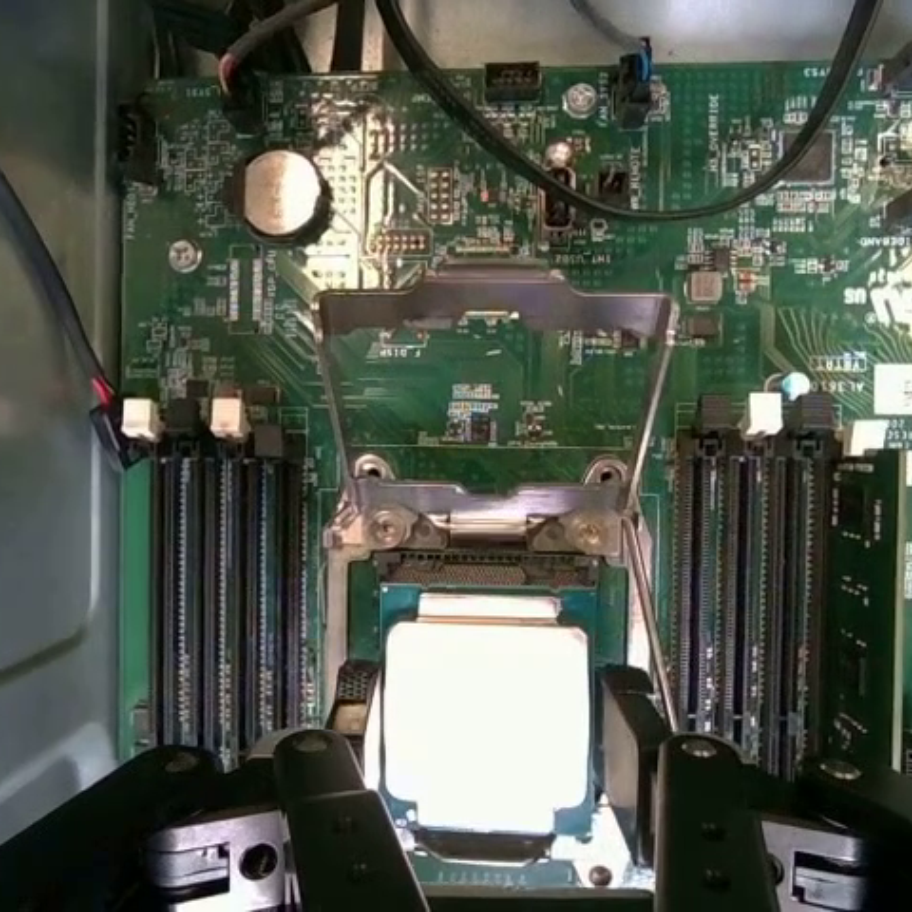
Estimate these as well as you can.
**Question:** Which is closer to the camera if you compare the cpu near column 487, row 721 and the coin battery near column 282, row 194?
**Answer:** cpu

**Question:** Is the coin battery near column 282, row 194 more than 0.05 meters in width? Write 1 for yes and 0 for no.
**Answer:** 0

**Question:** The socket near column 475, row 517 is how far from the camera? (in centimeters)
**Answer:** 17.1

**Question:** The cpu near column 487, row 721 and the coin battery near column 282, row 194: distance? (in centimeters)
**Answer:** 12.5

